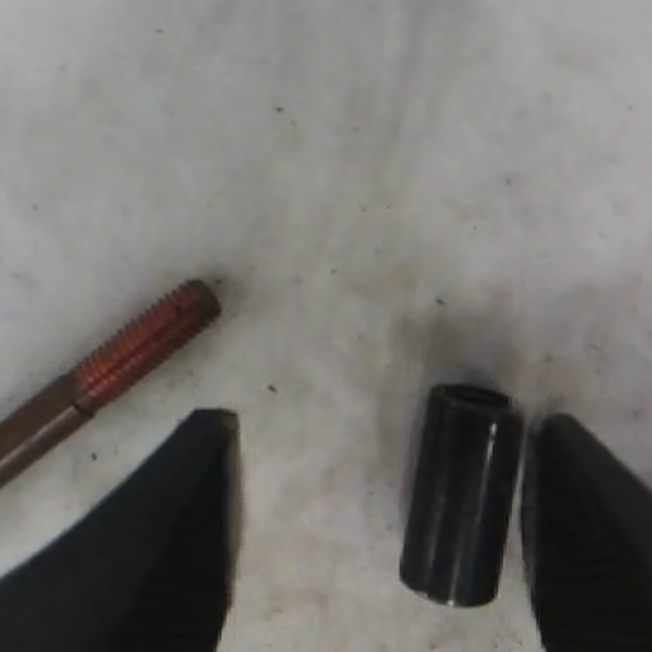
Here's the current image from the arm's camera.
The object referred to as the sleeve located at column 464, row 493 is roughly 1.5 inches long.
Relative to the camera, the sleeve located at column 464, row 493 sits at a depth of 5.9 inches.
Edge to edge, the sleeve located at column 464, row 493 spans 0.7 inches.
